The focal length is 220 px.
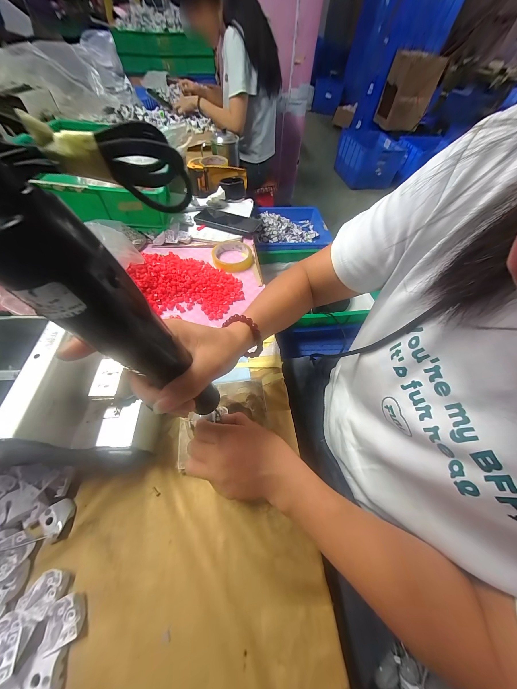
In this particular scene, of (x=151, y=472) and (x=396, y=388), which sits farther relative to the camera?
(x=151, y=472)

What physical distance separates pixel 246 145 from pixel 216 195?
943mm

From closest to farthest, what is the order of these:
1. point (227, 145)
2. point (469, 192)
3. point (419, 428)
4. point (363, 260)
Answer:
point (469, 192), point (419, 428), point (363, 260), point (227, 145)

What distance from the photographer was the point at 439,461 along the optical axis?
0.185 m

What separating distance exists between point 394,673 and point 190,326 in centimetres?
52.5

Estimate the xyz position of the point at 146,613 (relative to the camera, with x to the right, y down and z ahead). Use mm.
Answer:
(-108, 260, 211)

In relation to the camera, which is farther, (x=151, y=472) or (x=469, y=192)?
(x=151, y=472)

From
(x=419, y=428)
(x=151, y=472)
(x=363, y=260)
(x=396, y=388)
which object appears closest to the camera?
(x=419, y=428)

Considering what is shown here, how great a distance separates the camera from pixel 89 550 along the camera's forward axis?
0.236 meters

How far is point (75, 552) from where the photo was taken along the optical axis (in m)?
0.234

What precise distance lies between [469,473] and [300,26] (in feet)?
8.362

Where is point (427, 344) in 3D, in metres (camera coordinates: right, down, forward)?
(0.149, 0.000, 0.193)

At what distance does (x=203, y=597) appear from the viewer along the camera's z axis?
0.722 ft

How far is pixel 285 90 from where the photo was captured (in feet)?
4.987

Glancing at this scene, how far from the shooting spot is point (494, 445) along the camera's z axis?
0.151m

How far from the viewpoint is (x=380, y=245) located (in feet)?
0.749

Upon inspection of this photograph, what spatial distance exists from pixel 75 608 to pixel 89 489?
99 mm

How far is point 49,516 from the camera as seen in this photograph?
240 millimetres

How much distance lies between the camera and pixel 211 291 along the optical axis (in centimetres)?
43.3

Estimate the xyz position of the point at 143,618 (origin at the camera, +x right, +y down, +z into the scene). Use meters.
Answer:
(-0.110, 0.262, 0.209)

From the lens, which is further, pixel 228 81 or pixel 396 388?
pixel 228 81

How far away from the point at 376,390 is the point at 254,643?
0.269 metres

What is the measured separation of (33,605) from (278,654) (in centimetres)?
23.5
